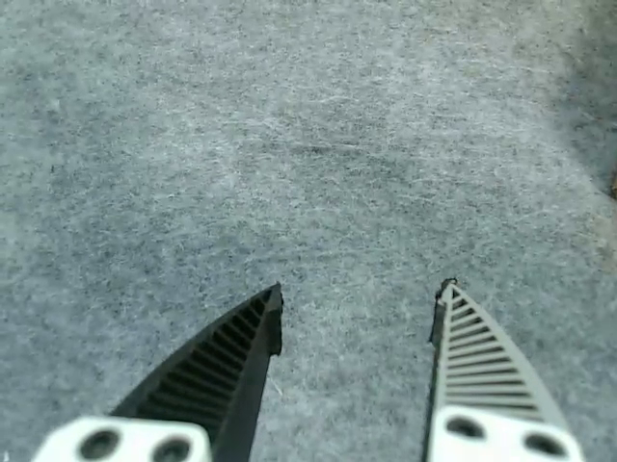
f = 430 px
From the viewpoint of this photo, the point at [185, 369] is 9.4 centimetres away.
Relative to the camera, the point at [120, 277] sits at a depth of 16.3 centimetres.
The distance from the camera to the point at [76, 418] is 14.6 centimetres.
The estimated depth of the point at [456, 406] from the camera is 8.0 centimetres.
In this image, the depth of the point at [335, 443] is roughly 15.0 centimetres.
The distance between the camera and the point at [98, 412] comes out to 14.7 centimetres.
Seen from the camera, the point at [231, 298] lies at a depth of 16.3 centimetres.
